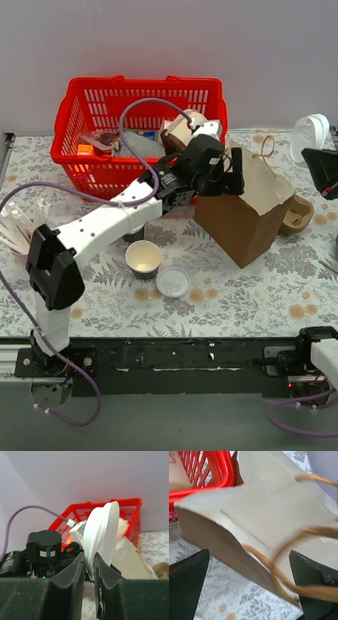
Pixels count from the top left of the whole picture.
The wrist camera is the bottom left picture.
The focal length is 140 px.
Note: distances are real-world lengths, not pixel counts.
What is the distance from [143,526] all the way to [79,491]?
1.387ft

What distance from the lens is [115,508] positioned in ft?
0.499

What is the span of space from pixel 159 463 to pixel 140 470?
75 mm

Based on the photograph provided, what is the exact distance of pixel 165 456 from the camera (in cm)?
49.6

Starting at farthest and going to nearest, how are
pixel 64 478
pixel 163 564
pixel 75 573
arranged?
pixel 64 478 → pixel 163 564 → pixel 75 573

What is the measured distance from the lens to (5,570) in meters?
0.282

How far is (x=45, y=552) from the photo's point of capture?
0.899 ft

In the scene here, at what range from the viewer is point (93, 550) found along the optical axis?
0.403ft

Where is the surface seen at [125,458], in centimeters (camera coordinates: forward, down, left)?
(56.6, -32.1, -17.2)

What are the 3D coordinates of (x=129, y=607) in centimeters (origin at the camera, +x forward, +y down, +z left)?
(3.0, 1.6, -1.0)

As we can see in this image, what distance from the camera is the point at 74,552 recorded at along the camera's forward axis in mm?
342

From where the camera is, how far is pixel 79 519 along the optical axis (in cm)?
90.2

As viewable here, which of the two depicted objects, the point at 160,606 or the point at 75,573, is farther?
the point at 75,573

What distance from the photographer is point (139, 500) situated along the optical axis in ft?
1.938

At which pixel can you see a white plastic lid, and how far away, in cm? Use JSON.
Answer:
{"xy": [101, 532], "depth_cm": 12.7}

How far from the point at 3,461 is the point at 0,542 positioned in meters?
0.486

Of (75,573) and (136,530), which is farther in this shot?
(136,530)

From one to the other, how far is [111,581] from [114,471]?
2.137 feet
